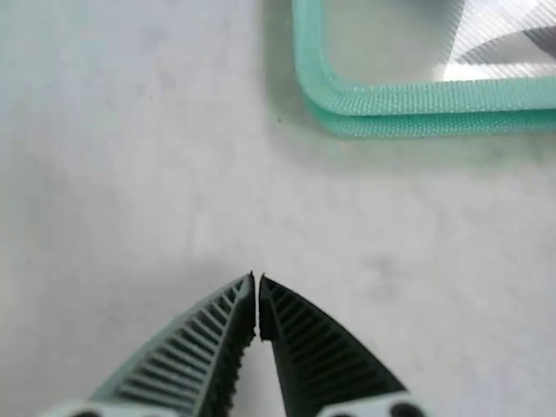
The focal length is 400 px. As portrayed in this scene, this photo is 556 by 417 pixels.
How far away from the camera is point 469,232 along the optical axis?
172 mm

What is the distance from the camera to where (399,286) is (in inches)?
6.72

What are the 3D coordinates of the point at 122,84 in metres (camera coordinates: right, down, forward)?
(-0.081, -0.065, 0.210)

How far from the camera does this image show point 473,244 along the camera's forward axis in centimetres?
17.1

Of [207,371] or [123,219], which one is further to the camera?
[123,219]

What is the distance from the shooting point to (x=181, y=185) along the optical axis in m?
0.19

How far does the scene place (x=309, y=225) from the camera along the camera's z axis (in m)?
0.18

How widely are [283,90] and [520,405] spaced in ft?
0.56

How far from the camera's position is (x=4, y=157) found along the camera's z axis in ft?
0.69

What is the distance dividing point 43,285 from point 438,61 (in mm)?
213

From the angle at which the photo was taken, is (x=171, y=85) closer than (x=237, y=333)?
No

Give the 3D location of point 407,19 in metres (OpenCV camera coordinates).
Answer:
(0.062, -0.090, 0.192)

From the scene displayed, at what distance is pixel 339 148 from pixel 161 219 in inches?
3.60

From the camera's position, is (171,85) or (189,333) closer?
(189,333)

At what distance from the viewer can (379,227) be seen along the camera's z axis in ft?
0.58

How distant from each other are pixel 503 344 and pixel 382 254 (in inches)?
2.31

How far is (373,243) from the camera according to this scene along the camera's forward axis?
0.578ft

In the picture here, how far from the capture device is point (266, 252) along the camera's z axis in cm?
18.4

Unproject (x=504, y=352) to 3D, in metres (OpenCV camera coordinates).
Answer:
(0.091, 0.058, 0.161)

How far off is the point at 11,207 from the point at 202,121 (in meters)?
0.10

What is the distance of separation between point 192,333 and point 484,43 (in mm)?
179
